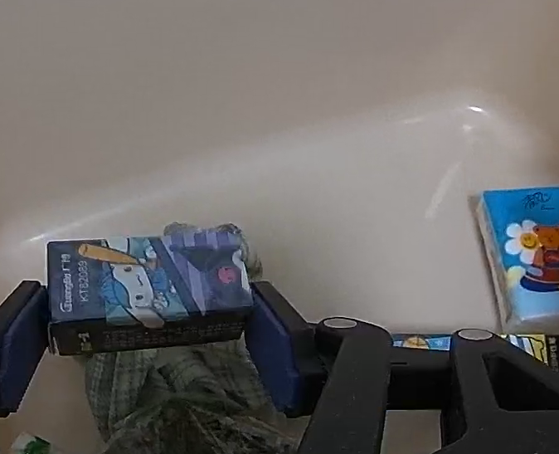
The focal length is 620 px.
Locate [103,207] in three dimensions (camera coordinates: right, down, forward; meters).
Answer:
(-0.077, -0.008, 0.264)

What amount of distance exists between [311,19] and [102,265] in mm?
150

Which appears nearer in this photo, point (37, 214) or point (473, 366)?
point (473, 366)

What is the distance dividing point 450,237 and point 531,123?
8.2 cm

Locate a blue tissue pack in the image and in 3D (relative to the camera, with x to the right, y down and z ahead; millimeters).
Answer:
[544,260], at (111, 16, 241)

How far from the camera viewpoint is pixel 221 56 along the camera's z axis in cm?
24.0

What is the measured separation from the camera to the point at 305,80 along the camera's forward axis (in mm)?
268

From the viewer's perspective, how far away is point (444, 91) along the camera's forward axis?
1.008 ft

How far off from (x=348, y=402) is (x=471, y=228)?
205 mm

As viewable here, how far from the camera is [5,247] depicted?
0.248 m

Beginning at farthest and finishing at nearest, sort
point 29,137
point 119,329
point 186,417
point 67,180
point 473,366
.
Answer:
point 67,180
point 29,137
point 186,417
point 119,329
point 473,366

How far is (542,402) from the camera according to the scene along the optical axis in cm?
8.7

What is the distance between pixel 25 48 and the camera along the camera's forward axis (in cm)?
19.9

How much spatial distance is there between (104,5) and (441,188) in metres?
0.173

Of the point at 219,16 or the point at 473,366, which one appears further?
the point at 219,16

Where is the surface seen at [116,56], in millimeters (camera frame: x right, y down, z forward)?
(-60, -63, 218)

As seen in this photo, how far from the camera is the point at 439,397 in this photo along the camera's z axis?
0.335 feet

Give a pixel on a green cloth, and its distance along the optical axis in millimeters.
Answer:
(175, 401), 193 millimeters

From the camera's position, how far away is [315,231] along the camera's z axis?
270 mm
